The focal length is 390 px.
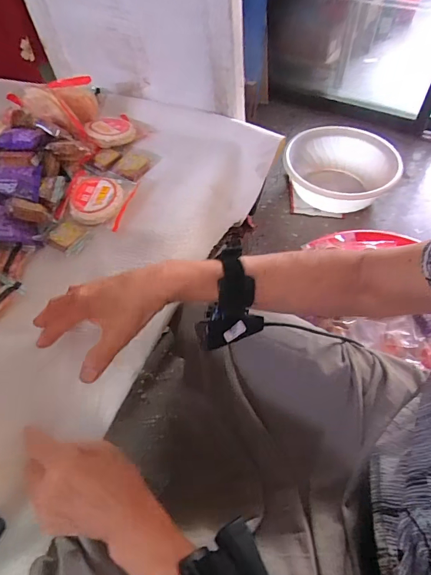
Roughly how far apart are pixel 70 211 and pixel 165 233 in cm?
13.8

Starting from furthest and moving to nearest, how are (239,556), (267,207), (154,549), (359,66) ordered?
(359,66) > (267,207) > (239,556) > (154,549)

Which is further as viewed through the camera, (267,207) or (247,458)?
(267,207)

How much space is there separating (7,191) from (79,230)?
112 mm

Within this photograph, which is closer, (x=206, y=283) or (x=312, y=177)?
(x=206, y=283)

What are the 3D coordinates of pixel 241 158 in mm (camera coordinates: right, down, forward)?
(41, -200, 609)

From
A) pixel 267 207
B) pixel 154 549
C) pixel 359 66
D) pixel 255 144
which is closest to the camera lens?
pixel 154 549

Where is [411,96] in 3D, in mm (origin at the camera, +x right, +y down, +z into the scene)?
(964, -941, 1927)

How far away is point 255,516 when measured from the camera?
434 millimetres

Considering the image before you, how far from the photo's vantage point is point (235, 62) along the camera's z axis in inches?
22.71

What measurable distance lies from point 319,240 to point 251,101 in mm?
810

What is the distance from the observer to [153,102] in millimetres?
676

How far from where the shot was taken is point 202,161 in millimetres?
625

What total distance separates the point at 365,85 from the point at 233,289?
6.099 ft

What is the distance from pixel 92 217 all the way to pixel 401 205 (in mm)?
1049

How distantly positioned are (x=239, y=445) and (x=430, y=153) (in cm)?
130.7

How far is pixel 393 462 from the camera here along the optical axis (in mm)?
400

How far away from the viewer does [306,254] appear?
1.309 ft

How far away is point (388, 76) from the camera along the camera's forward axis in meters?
1.859

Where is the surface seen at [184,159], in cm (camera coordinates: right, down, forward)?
(-5.0, -20.6, 62.8)

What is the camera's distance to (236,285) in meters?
0.382

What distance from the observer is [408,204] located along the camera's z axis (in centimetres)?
124.6

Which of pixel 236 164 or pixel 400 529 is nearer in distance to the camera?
pixel 400 529
